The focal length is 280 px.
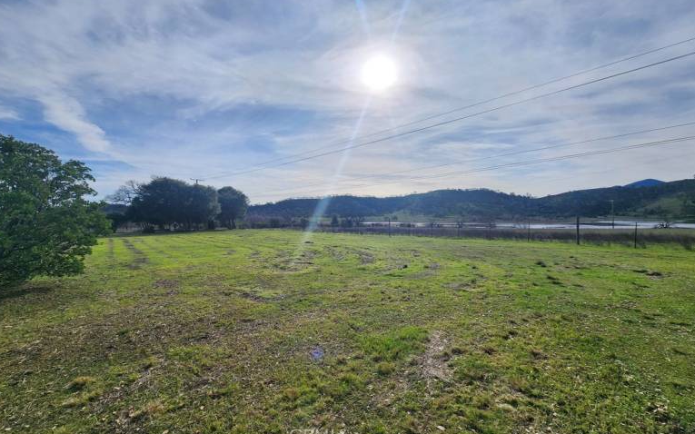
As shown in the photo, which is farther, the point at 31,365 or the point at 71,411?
the point at 31,365

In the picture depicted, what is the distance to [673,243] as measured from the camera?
22487 mm

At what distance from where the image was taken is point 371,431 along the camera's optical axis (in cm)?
361

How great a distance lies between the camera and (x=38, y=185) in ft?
33.8

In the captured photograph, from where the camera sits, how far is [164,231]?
61733 millimetres

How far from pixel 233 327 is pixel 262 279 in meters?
5.51

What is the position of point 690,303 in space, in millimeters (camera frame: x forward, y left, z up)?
(8118, -10169, -2589)

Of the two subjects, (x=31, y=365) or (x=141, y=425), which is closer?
(x=141, y=425)

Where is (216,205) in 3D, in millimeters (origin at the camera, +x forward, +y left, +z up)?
(62742, 28999, 2415)

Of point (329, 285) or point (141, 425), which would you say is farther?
point (329, 285)

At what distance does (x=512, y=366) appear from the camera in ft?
16.4

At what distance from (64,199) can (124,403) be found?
36.2 ft

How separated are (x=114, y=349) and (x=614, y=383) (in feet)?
31.4

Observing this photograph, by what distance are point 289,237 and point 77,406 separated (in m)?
34.8

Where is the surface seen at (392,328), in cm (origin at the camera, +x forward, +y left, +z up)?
(687, -110, -275)

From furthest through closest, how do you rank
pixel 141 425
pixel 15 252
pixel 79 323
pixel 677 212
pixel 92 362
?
pixel 677 212 > pixel 15 252 > pixel 79 323 > pixel 92 362 > pixel 141 425

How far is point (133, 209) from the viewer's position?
59225 mm

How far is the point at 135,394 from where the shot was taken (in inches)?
179

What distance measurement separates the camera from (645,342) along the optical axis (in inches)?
228

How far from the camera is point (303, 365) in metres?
5.29

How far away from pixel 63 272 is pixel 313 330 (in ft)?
35.6

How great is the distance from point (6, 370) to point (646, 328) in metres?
13.6

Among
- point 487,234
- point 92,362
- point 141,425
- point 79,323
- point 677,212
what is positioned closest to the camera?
point 141,425
